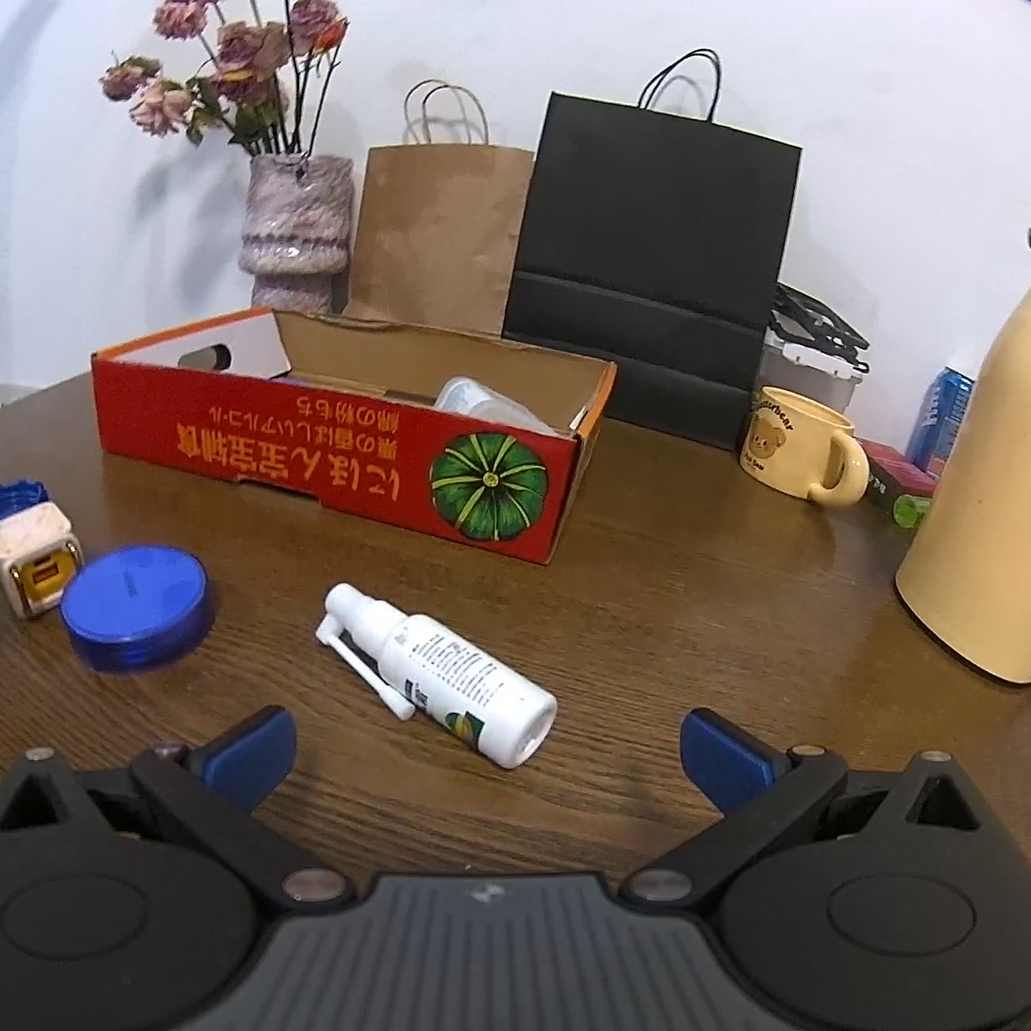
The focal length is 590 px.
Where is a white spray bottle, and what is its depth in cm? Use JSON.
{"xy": [442, 675], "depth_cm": 19.1}
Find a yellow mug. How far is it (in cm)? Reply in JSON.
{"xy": [802, 457], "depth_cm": 46.0}
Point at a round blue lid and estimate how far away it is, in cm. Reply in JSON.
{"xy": [136, 607], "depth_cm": 20.1}
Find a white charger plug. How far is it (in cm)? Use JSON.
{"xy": [35, 568], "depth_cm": 19.9}
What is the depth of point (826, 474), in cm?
46.4
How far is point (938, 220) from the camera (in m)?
0.448
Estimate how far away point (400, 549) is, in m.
0.302
